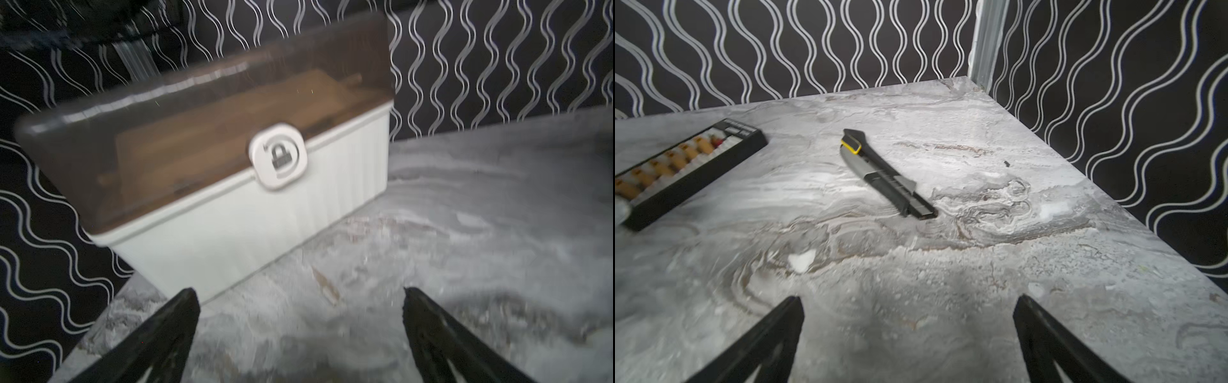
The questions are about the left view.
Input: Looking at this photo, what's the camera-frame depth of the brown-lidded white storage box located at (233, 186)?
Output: 19.1 centimetres
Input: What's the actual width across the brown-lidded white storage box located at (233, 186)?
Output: 20.5 centimetres
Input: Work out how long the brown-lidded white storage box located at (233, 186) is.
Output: 29.9 centimetres
